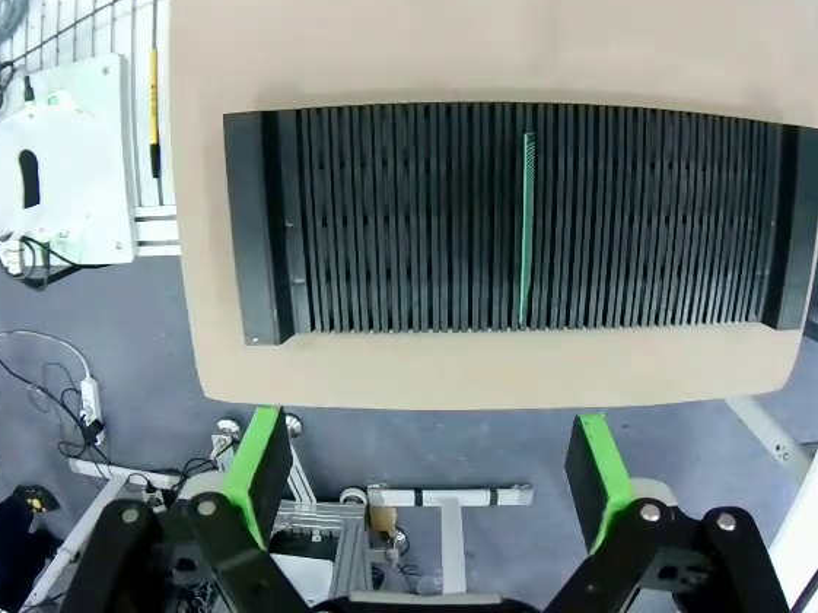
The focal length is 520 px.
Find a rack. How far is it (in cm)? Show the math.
Position in the image: (394, 219)
Edge pixels: (521, 102), (529, 328)
Span in pixels = √((529 − 521)² + (328 − 102)²) = 226 px
Real span ≈ 17.7 cm
Depth = focal length × real span / span in pixels = 520 × 17.7 / 226 = 40.7 cm
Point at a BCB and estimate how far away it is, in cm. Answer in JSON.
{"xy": [527, 225], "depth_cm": 37.4}
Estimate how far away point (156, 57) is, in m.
0.50
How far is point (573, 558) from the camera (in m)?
1.67
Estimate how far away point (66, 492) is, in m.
1.64
